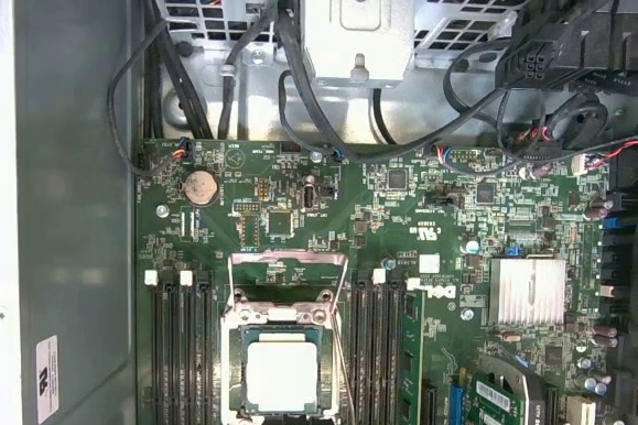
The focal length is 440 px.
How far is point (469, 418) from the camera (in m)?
0.266
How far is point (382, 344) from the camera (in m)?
0.281
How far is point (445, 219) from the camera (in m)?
0.282
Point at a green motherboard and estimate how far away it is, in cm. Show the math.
Location: (401, 239)
Endpoints: (135, 313), (592, 327)
Size in the image = sqrt((592 - 135)^2 + (327 - 313)^2) = 457 px
Physical size ≈ 30.3 cm
Depth = focal length * physical size / size in the image = 440 * 30.3 / 457 = 29.2 cm
